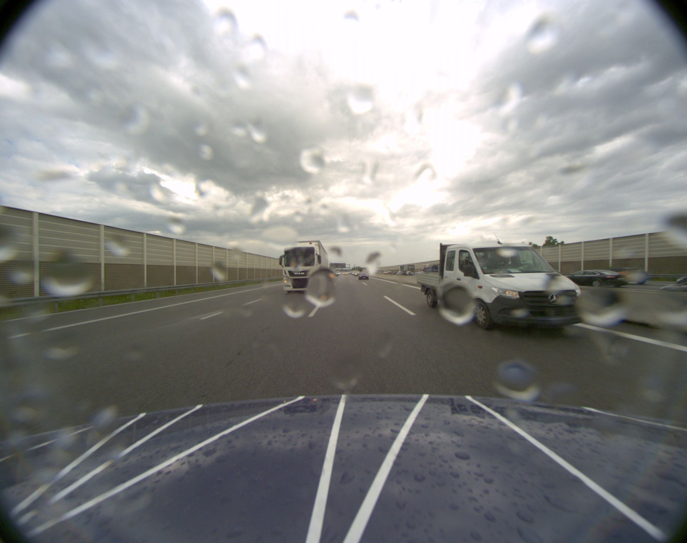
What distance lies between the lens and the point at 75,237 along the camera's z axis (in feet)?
56.3

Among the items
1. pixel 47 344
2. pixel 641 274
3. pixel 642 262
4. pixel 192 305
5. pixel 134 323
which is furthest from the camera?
pixel 642 262

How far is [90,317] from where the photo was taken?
9965 millimetres

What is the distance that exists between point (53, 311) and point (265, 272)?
146 ft

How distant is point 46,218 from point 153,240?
855cm

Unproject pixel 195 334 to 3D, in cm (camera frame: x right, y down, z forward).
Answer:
(-424, 170, 684)

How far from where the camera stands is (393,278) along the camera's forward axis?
120 feet

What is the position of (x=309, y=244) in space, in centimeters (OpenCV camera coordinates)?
(-281, -235, 1895)

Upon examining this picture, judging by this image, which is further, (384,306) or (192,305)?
(192,305)

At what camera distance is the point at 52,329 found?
779 cm

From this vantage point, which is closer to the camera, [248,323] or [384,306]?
[248,323]

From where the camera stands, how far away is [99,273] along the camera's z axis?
1864cm

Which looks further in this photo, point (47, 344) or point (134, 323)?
point (134, 323)

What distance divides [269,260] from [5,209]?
47.1 meters

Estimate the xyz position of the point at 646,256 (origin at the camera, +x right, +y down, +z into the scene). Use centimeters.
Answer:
(3784, -222, 3024)

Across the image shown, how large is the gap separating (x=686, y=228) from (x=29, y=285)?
192 feet

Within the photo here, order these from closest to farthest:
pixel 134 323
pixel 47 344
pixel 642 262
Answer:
pixel 47 344
pixel 134 323
pixel 642 262

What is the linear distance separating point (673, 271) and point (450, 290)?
39.5 meters

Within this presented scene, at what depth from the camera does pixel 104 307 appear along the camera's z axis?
44.7ft

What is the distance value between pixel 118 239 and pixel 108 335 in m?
18.8

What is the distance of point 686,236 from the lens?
2686cm

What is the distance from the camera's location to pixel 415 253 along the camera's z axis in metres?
11.0

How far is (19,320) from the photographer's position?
10041mm
